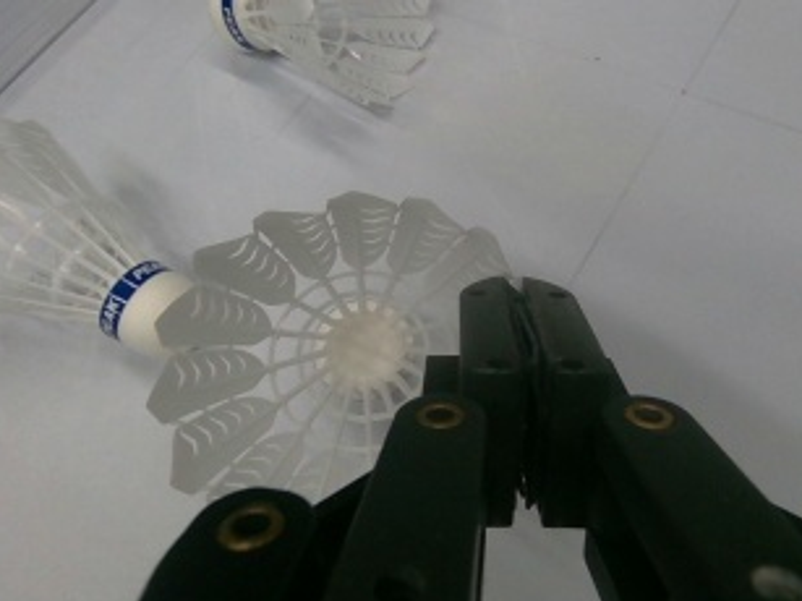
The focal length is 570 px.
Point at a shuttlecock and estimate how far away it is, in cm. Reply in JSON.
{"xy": [22, 246], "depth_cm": 15.2}
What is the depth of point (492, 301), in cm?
10.6
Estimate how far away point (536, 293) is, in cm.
11.0
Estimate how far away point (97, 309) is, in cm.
16.0
